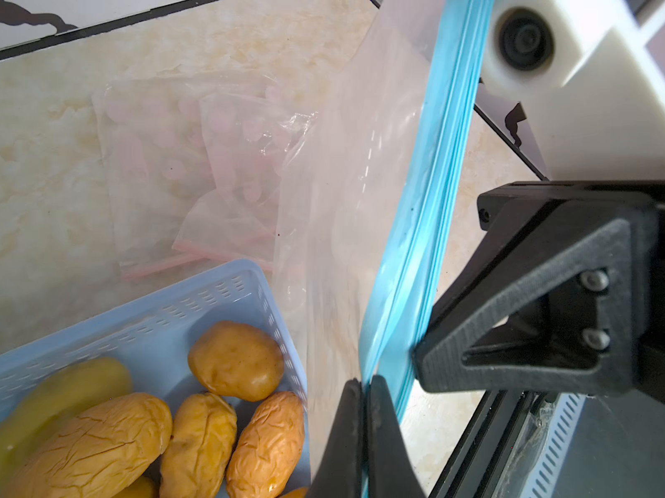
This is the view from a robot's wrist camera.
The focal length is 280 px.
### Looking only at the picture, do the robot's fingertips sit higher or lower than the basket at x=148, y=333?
lower

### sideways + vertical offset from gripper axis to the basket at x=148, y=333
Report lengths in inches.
left by 8.4, down by 4.6

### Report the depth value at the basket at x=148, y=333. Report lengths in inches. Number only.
11.0

